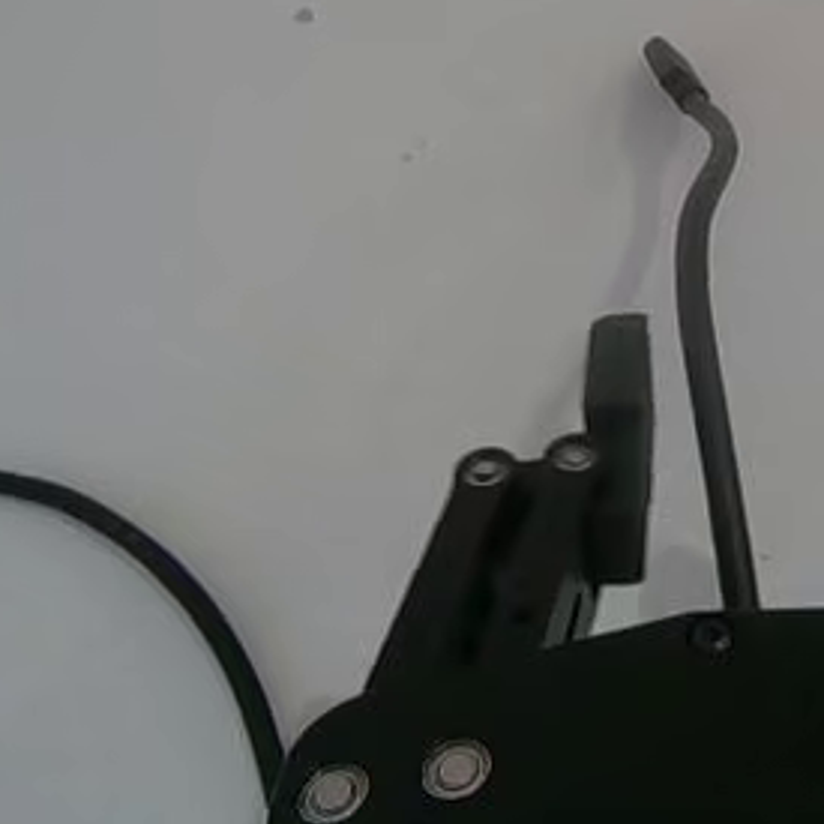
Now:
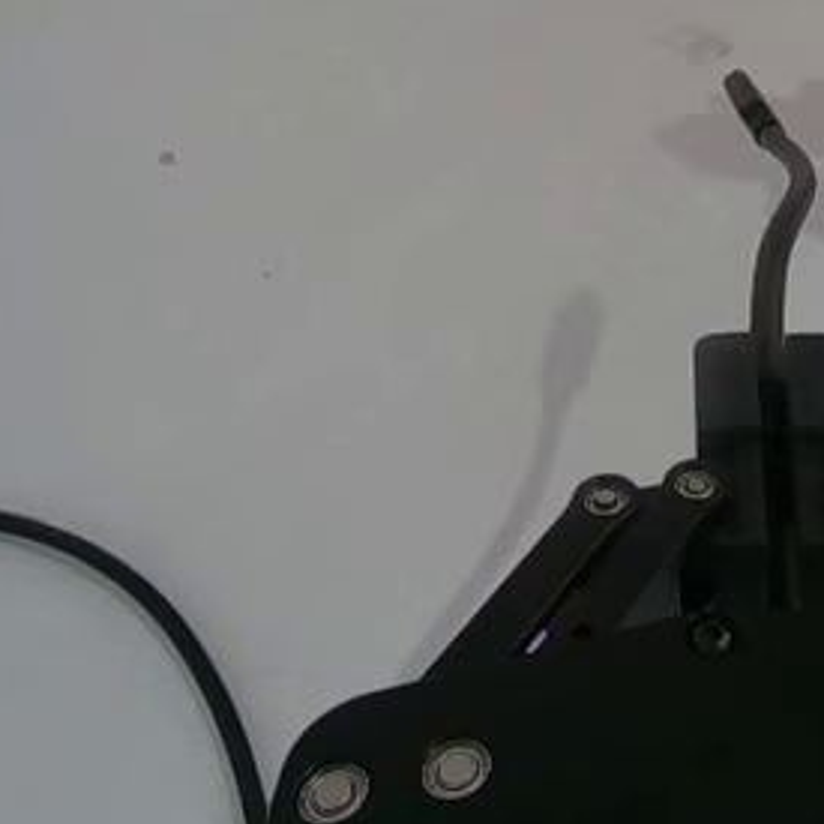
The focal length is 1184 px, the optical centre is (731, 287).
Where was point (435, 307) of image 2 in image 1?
[598, 197]
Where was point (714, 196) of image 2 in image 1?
out of view
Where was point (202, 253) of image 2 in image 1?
[327, 123]
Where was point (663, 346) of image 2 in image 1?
out of view
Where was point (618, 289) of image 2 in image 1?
out of view
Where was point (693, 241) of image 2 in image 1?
out of view
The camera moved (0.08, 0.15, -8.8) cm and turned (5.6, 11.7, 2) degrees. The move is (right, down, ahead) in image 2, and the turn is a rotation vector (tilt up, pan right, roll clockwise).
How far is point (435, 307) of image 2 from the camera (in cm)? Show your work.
Same point in image 1: (598, 197)
Lens distortion: small
Without the rotation = (598, 197) rotated by (-5.6, -11.7, -2) degrees = (343, 321)
Shift in x = 343 - 435 = -92 px
Pixels from centre = 343 - 731 = -388 px
Depth = (focal length * move right - pixels from centre * move ahead) / shift = (1184 * 0.08 - (-388) * (-8.8)) / (-92) = (94.72 - 3414.4) / (-92) = -3319.68 / (-92) = 36.1 cm
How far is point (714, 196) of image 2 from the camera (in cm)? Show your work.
Same point in image 1: out of view, so can't triangulate
Depth: about 41.5 cm
